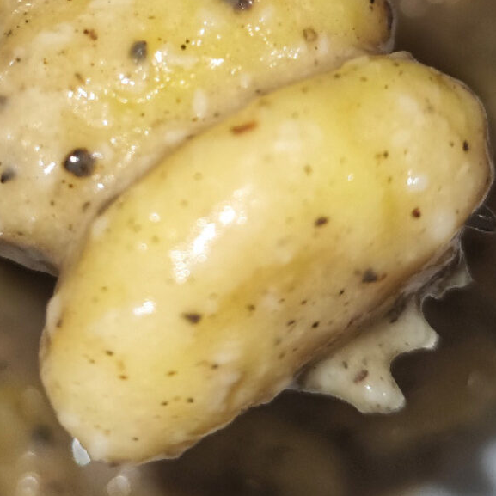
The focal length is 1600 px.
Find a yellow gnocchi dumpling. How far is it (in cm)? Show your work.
Position in the image: (261, 254)
Edge pixels: (58, 413), (468, 91)
Size in pixels = √((468 - 58)² + (413 - 91)²) = 521 px
True size ≈ 2.8 cm
Distance from the camera = focal length × true size / size in pixels = 1600 × 2.8 / 521 = 8.6 cm
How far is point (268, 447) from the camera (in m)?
0.12
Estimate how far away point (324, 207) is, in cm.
8.4
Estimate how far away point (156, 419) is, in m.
0.09
